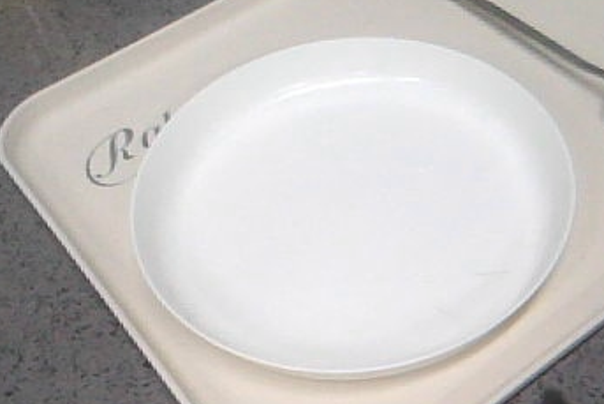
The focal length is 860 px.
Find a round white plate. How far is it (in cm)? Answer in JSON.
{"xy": [354, 202], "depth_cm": 37.8}
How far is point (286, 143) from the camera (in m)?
0.404
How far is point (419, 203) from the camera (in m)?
0.374
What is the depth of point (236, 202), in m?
0.384
